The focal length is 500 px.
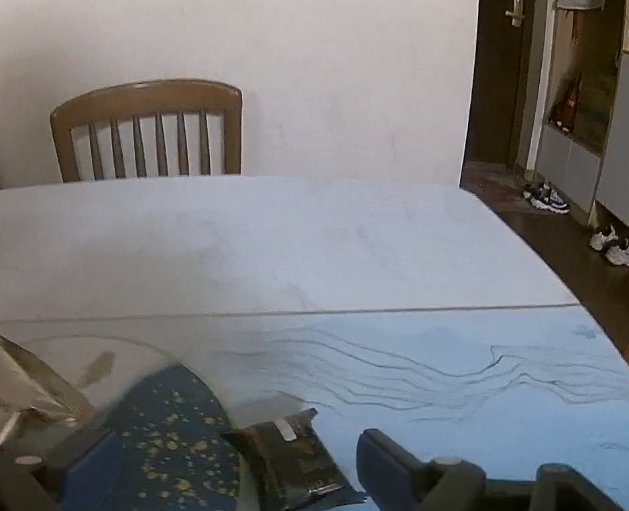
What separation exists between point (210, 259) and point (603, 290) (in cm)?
196.6

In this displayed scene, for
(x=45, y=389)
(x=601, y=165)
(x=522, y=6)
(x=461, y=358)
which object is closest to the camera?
(x=45, y=389)

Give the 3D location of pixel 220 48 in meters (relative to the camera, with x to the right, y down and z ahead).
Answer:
(-0.207, -0.500, 1.111)

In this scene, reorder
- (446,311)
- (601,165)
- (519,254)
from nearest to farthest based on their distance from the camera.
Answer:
(446,311), (519,254), (601,165)

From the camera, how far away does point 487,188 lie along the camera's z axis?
2.66 metres

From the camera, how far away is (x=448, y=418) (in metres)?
0.29

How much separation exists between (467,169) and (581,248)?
33.83 inches

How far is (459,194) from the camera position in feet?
2.02

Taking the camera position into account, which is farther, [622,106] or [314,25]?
[622,106]

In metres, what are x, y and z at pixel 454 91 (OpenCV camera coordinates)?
(0.376, -0.435, 1.236)

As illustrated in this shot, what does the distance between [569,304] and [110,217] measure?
47.4cm

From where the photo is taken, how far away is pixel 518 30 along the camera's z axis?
8.506 ft

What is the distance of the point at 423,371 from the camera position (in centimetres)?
33.1

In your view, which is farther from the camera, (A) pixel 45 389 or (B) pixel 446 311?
(B) pixel 446 311

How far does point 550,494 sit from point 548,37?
10.090ft

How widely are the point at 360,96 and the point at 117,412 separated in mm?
1087

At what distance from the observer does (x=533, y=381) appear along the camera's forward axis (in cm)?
32.8

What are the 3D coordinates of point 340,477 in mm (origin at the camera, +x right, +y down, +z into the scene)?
(15, 107, 227)

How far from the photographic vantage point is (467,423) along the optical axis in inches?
11.48

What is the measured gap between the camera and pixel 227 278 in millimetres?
418

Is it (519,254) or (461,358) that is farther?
(519,254)

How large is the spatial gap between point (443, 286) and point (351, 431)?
0.19m

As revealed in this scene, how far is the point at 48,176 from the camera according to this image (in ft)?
3.92
